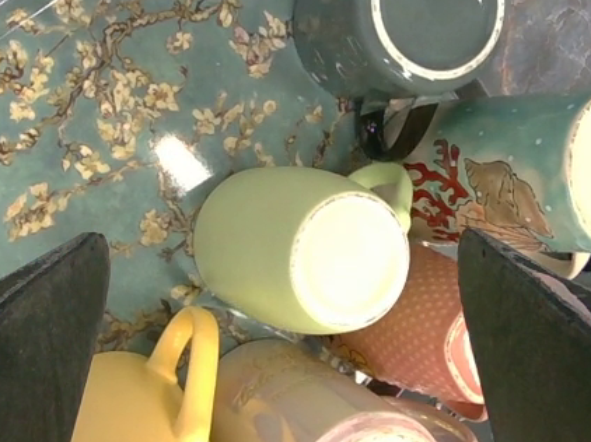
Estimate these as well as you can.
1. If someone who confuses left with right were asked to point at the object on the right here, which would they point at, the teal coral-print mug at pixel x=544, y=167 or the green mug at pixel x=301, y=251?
The green mug.
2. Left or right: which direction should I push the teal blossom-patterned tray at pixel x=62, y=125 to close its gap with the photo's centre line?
Right.
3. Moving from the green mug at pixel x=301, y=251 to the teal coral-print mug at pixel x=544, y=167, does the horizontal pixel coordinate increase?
Yes.
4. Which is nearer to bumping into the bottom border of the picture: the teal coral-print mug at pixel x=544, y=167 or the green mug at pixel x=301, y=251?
The green mug.
